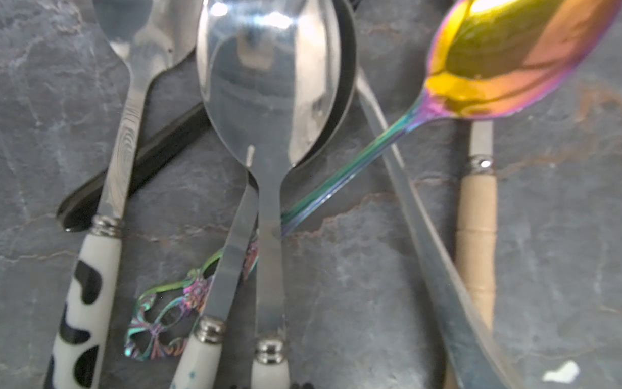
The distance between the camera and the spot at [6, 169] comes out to nine centimetres.
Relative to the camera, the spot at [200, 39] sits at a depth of nine centimetres.
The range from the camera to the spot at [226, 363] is ten centimetres.
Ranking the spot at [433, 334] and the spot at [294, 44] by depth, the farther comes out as the spot at [433, 334].
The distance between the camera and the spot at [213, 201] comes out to ten centimetres.
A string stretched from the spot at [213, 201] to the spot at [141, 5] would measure six centimetres.
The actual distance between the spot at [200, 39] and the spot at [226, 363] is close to nine centimetres.
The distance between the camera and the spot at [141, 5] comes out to ten centimetres.
